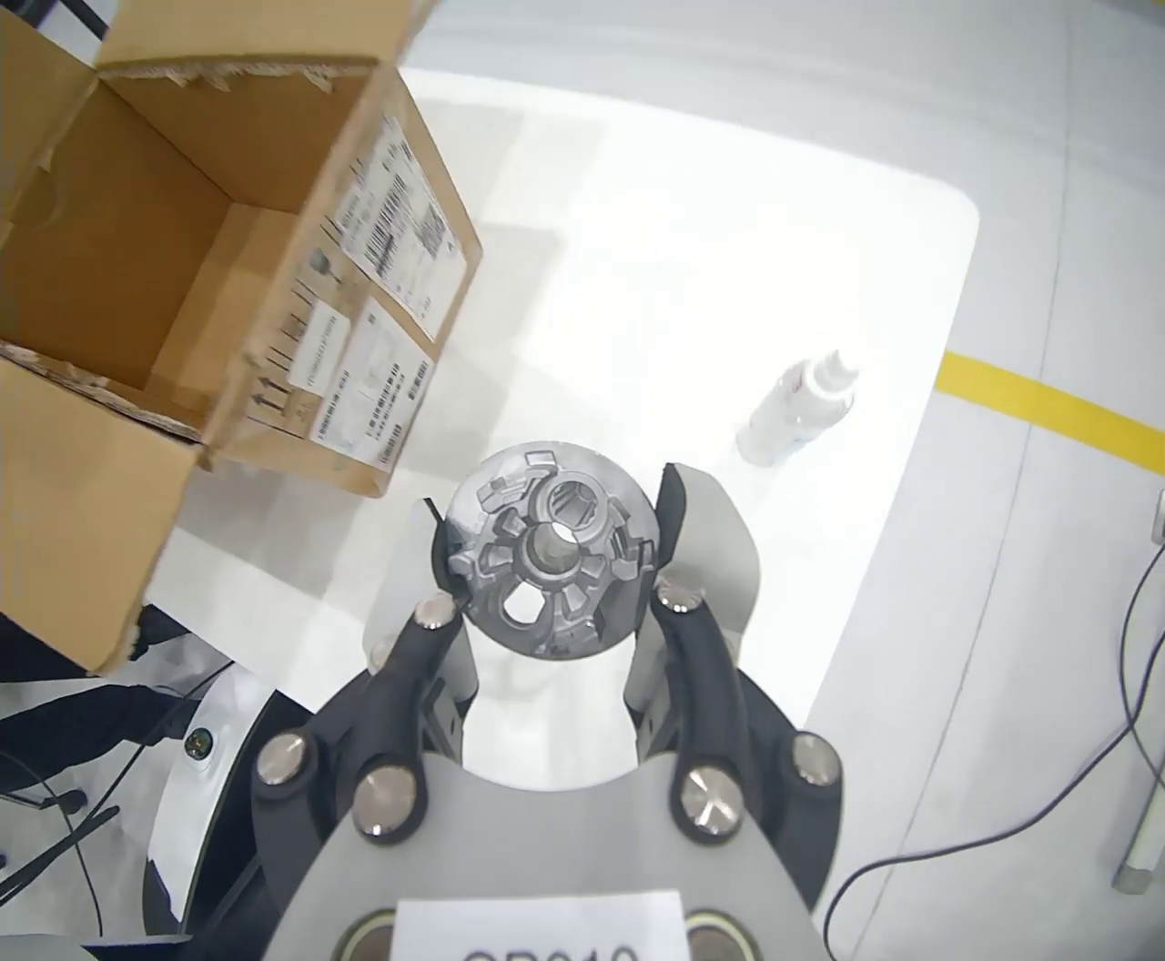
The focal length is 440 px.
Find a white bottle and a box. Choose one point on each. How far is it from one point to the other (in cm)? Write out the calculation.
White bottle: pixel (811, 395), depth: about 21.9 cm
Box: pixel (240, 251), depth: about 42.2 cm
Offset in the image plane: about 49.3 cm
Depth offset = 42.2 - 21.9 = 20.3 cm
Total distance = sqrt(offset in the image plane^2 + depth offset^2) = sqrt(49.3^2 + 20.3^2) = 53.3 cm
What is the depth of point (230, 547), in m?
0.379
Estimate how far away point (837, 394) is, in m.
0.214
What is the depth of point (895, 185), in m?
0.332
